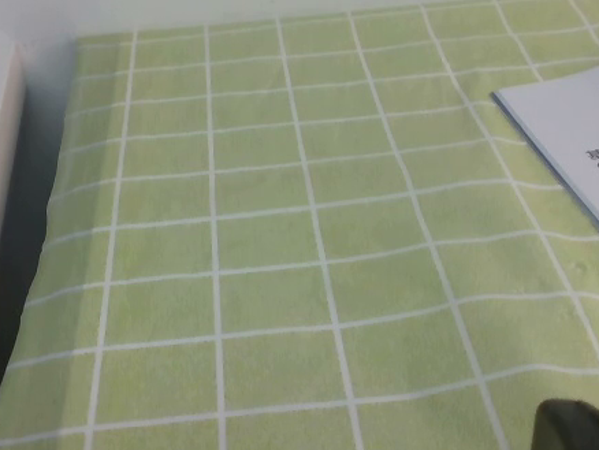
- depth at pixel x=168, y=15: 60.6 centimeters
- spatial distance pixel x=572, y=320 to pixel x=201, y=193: 19.8 centimeters
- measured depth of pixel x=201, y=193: 44.2 centimeters
